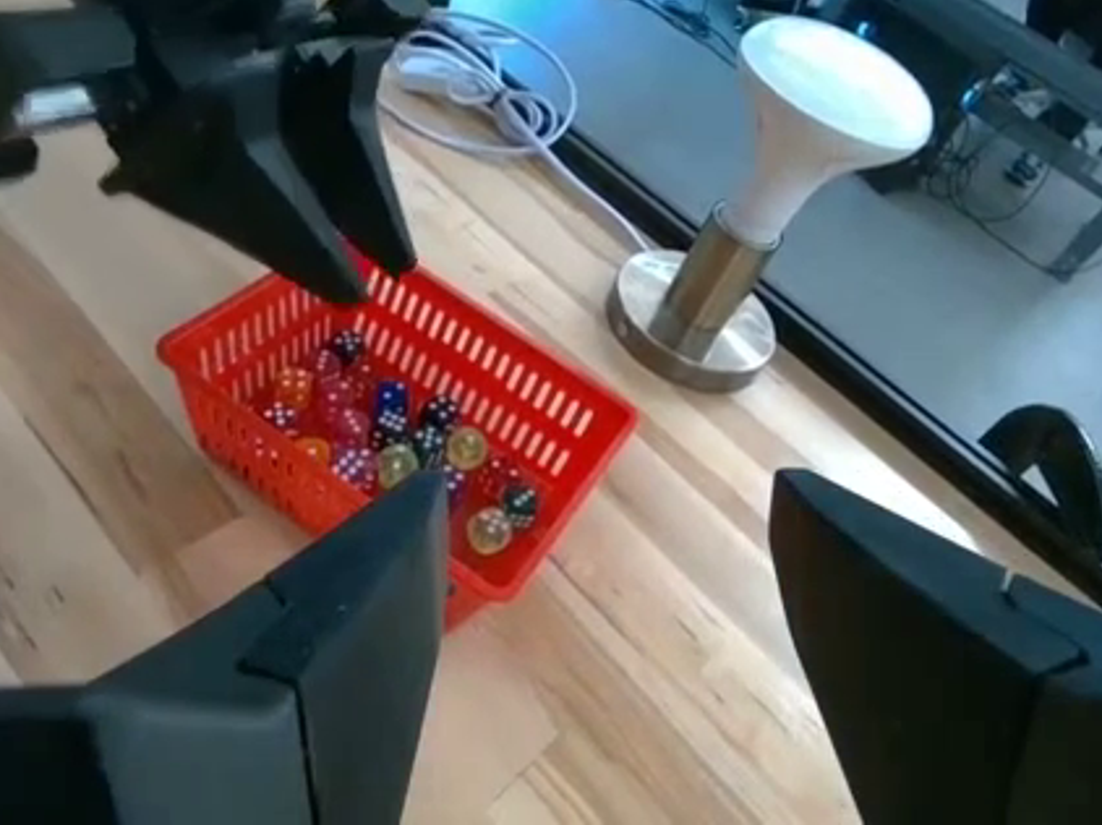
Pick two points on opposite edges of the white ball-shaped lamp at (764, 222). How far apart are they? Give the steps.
True size ~ 19.0 cm
Edge pixels: (680, 381), (861, 40)
Size in pixels = sqrt((861 - 680)**2 + (381 - 40)**2) = 386 px
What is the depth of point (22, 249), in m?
0.376
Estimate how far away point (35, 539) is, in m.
0.290
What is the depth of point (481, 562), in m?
0.335
